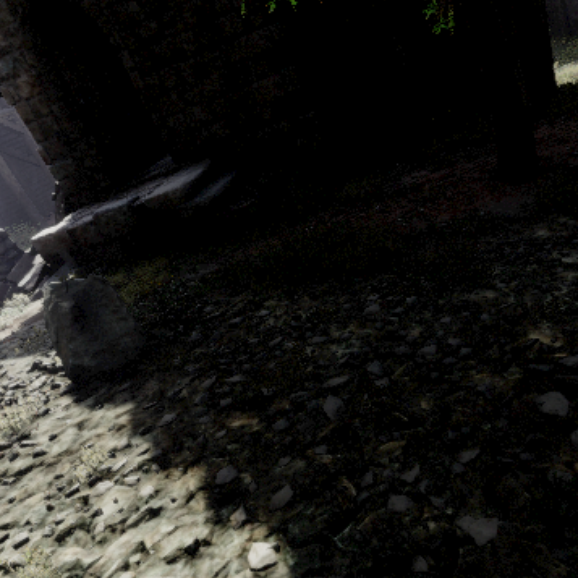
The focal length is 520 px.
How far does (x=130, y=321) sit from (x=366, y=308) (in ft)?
7.68

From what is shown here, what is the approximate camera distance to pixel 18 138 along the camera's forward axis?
2892 centimetres

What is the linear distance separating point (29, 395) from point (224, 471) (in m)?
3.00

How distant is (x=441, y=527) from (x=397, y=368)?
1430mm

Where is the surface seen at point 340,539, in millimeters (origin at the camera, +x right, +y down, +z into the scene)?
(255, 1201, 2366)

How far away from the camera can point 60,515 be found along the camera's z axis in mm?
3302

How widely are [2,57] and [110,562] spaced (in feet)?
38.5

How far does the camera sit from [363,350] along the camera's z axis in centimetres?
388

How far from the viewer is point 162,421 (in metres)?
3.96

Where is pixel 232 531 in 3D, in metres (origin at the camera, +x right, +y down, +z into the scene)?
(-0.28, 1.28, 2.67)

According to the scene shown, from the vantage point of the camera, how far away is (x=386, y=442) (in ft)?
9.43

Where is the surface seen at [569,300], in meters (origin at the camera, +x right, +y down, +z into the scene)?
(2.07, 0.09, 3.59)

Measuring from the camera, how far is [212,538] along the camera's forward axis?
268 centimetres

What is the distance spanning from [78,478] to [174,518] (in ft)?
3.19

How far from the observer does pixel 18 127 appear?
2627 centimetres

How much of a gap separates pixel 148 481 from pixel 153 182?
9.41m

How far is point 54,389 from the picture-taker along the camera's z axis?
5366 mm

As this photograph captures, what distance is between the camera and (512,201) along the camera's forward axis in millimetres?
5975
